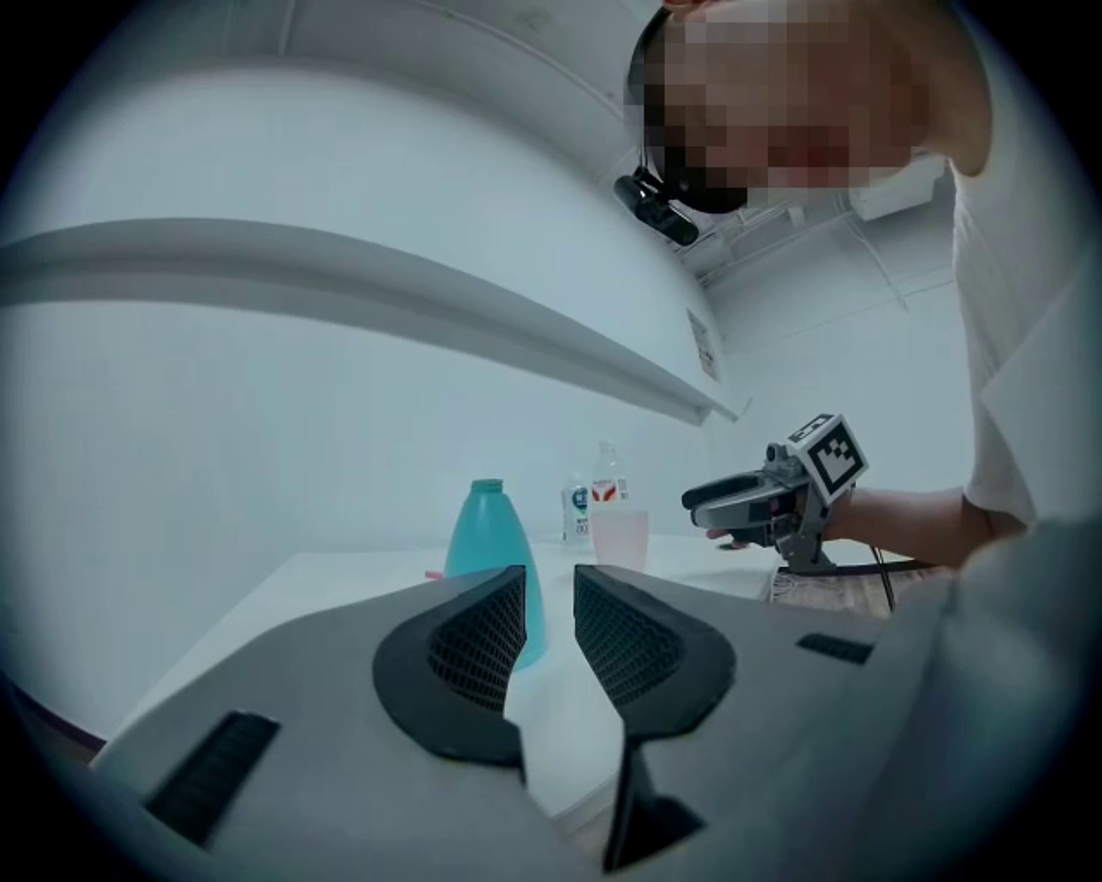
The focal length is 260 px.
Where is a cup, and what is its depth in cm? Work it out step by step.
Pixel: (617, 531)
Edge pixels: (592, 537), (646, 541)
Apparent size = sqrt((646 - 592)^2 + (541 - 537)^2) = 54 px
Real size ≈ 6.7 cm
Depth = focal length * real size / apparent size = 260 * 6.7 / 54 = 32.3 cm
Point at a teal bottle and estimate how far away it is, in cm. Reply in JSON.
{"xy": [488, 540], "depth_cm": 17.4}
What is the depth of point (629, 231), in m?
1.48
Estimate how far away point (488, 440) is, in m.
0.76
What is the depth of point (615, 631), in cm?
8.1
